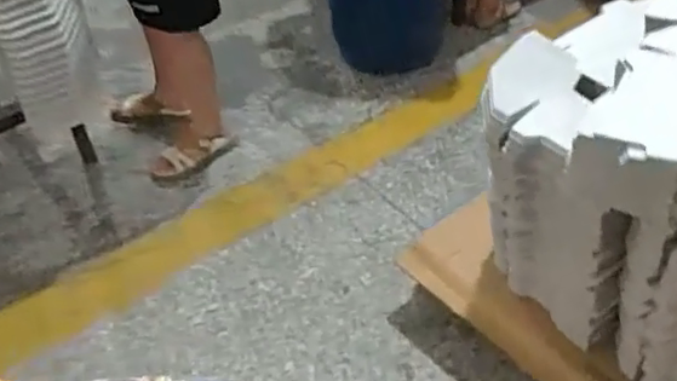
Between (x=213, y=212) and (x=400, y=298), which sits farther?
(x=213, y=212)

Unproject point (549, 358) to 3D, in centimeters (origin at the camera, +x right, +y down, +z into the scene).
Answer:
(41.9, 33.8, 139.8)

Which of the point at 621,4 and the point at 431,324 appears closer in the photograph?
the point at 621,4

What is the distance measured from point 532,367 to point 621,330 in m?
0.234

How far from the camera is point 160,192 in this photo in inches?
76.84

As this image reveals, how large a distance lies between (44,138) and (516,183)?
1.313 m

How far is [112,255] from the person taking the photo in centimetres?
184.6

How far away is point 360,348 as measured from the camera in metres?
1.589

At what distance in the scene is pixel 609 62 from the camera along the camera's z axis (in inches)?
44.53

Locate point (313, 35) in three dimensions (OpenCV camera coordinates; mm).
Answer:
(-73, -505, 2416)

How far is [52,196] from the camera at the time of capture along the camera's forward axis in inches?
76.35

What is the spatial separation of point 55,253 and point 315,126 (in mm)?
710

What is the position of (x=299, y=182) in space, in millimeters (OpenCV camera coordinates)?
(-91, -23, 1941)

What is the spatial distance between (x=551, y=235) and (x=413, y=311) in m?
0.360

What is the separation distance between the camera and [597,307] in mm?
1267

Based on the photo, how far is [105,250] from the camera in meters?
1.854

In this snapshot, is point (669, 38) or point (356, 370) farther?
point (356, 370)

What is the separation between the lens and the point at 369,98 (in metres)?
2.164

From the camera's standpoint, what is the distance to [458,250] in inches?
61.49

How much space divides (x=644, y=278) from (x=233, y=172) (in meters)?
1.159

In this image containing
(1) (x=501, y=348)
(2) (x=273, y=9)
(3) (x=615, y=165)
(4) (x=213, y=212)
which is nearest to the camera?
(3) (x=615, y=165)

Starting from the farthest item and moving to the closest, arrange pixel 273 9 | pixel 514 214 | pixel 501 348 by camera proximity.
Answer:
pixel 273 9 → pixel 501 348 → pixel 514 214

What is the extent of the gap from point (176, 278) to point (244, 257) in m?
0.155
